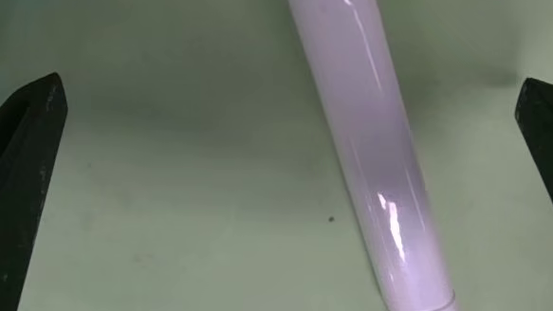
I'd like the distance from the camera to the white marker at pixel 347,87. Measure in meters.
The distance from the camera to the white marker at pixel 347,87 is 0.125 meters.
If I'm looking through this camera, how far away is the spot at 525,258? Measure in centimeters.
The range from the camera to the spot at 525,258 is 15.7 centimeters.
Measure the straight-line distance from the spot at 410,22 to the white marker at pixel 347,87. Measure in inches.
Taking depth into account, the spot at 410,22 and the white marker at pixel 347,87 are 0.9 inches apart.
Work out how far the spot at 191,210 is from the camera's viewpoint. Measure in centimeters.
In this image, the depth of the spot at 191,210 is roughly 14.4 centimeters.
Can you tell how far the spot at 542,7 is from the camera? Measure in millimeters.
The camera is separated from the spot at 542,7 by 134 millimeters.
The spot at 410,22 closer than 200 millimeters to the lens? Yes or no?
yes
